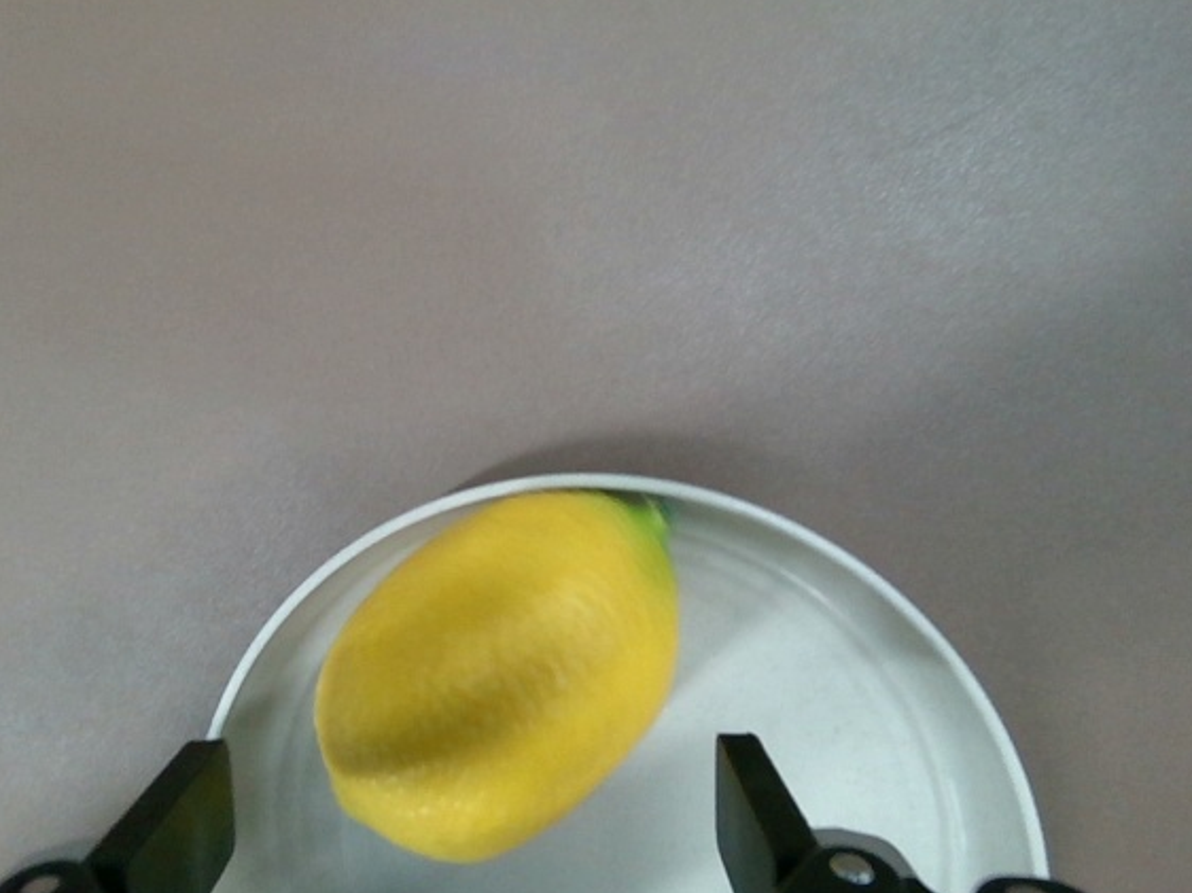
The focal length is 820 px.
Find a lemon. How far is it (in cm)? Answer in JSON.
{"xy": [499, 673], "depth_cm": 14.2}
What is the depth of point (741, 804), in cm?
13.1
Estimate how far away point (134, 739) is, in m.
0.23
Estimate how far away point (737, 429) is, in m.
0.20
